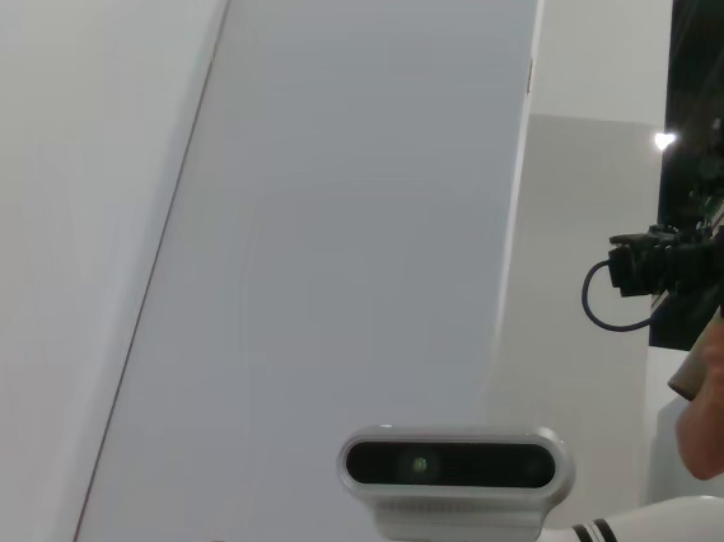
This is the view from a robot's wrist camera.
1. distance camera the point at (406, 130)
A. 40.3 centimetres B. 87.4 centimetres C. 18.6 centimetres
B.
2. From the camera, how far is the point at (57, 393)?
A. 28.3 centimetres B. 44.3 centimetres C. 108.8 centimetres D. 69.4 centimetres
D.
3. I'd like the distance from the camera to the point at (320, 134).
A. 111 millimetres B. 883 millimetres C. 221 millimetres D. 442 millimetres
B.
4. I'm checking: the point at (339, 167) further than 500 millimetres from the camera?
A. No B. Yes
B.
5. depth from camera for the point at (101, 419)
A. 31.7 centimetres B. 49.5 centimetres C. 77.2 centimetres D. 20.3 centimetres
C.
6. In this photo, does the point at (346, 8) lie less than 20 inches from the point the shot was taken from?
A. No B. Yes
A.
